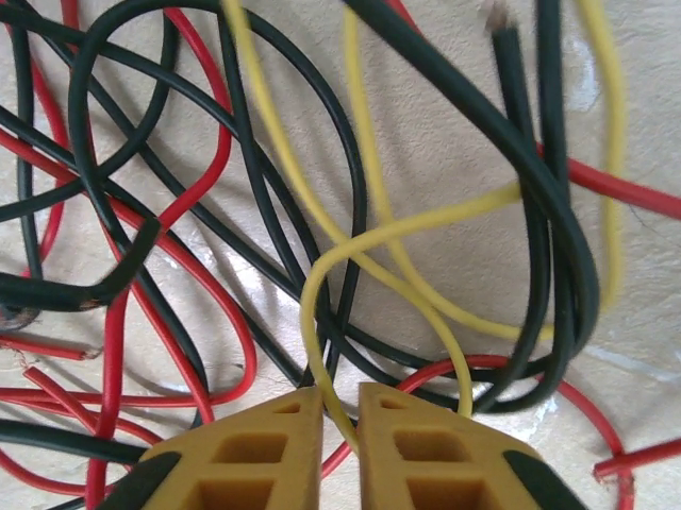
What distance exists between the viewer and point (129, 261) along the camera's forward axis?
2.44 inches

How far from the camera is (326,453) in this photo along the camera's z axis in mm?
125

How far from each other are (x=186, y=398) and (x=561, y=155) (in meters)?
0.120

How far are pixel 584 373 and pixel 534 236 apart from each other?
0.049m

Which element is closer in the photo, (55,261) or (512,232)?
(512,232)

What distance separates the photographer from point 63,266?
0.127 meters

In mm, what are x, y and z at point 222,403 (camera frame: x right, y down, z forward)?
(-34, 45, 123)

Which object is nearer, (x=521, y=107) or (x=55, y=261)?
(x=521, y=107)

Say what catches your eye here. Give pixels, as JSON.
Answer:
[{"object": "yellow cable", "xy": [306, 319]}]

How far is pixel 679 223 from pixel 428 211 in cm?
5.2

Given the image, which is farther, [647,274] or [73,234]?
[73,234]

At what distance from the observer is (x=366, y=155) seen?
0.312ft

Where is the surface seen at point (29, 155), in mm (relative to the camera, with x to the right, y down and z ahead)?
(-73, -23, 98)

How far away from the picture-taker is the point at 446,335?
100 mm

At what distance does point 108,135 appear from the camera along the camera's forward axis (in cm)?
11.1

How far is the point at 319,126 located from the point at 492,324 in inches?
2.47

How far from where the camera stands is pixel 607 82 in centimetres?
8.3

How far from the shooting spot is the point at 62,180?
0.331 ft
